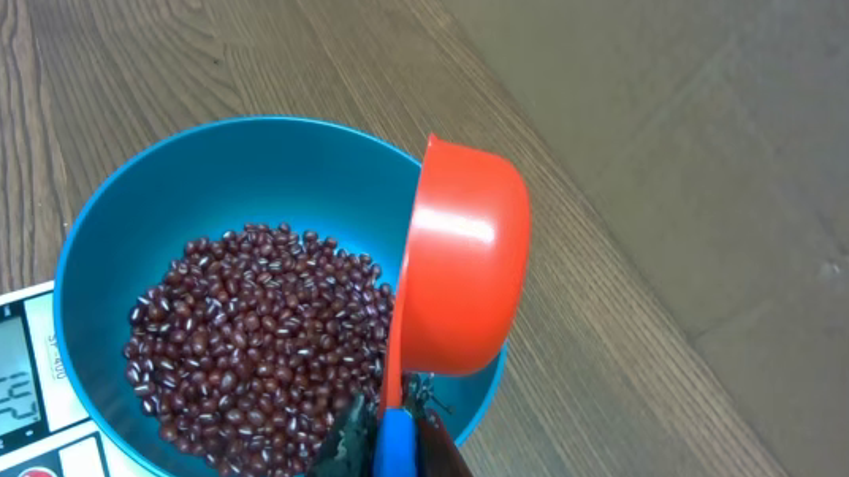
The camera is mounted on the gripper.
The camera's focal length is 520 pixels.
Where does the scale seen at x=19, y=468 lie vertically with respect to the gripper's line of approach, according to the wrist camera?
The scale is 96mm down.
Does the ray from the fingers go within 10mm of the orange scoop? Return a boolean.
false
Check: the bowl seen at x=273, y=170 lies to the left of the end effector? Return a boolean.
true
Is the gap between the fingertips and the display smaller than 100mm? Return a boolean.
false
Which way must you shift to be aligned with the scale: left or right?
The scale? left.
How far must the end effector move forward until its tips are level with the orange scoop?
That'd be 28mm.
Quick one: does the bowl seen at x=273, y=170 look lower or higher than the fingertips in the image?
In the image, the bowl seen at x=273, y=170 appears higher than the fingertips.
